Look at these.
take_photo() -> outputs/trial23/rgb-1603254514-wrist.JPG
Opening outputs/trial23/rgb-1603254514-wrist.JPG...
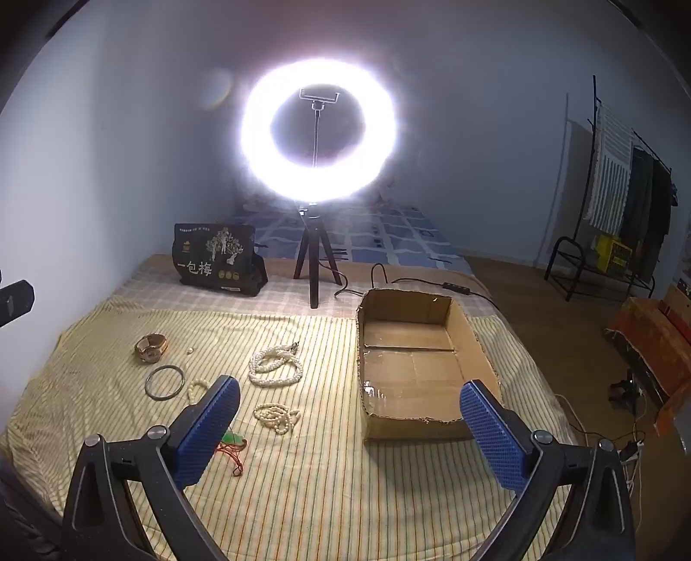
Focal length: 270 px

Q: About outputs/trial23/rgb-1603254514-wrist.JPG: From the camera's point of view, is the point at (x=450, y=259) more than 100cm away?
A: nope
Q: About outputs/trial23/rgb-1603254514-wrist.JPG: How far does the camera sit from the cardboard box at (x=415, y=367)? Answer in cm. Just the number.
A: 38.8
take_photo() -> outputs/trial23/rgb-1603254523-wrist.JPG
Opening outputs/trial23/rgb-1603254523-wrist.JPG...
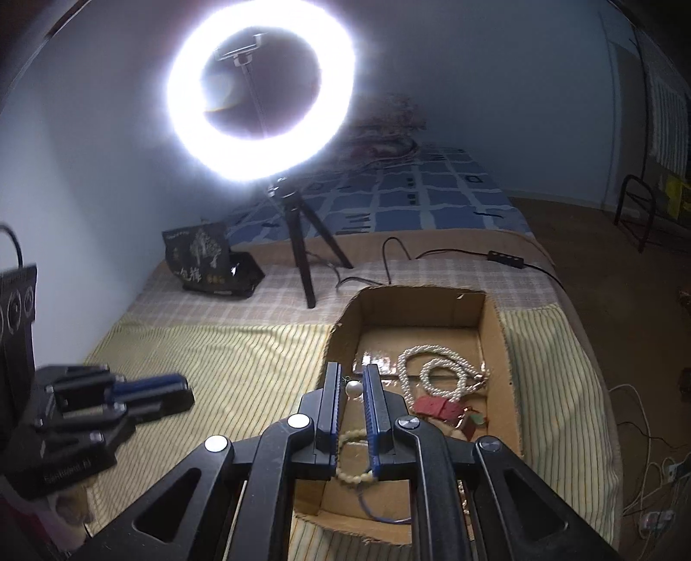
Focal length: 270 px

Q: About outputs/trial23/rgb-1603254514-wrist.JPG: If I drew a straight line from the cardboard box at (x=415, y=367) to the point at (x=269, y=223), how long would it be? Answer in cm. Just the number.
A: 90.6
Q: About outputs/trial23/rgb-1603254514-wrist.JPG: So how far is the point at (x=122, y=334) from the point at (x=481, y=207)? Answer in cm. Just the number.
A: 203.6
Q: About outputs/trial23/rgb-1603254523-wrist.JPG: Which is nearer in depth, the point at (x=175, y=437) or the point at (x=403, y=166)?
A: point at (x=175, y=437)
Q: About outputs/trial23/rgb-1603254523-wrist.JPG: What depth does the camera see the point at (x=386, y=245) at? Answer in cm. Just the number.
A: 51.2
